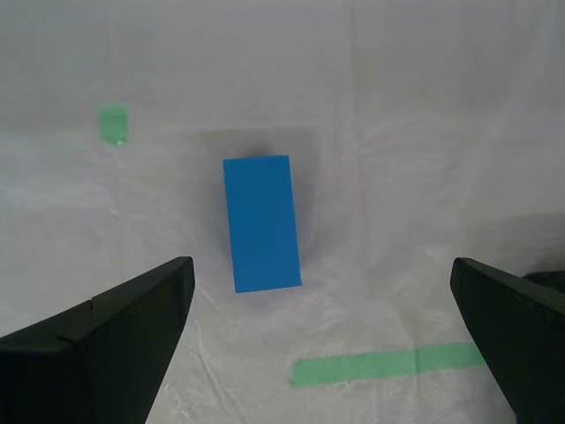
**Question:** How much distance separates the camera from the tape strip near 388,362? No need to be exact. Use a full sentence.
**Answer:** From the viewpoint of this photo, the tape strip near 388,362 is 25 cm away.

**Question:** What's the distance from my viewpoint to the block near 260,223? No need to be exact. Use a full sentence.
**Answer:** The block near 260,223 appears at a camera distance of 20 cm.

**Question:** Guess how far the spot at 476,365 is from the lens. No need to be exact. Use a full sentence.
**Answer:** The spot at 476,365 has a depth from the camera of 26 cm.

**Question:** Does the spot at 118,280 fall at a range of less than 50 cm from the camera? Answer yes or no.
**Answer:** Yes

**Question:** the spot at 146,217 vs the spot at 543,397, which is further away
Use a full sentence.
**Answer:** Between the spot at 543,397 and the spot at 146,217, the one that lies farther from the camera is the spot at 146,217.

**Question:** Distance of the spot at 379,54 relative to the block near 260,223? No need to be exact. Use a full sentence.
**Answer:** A straight line from the block near 260,223 to the spot at 379,54 would be 15 cm long.

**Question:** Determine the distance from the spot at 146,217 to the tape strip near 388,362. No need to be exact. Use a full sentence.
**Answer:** The real-world distance between the spot at 146,217 and the tape strip near 388,362 is approximately 20 cm.

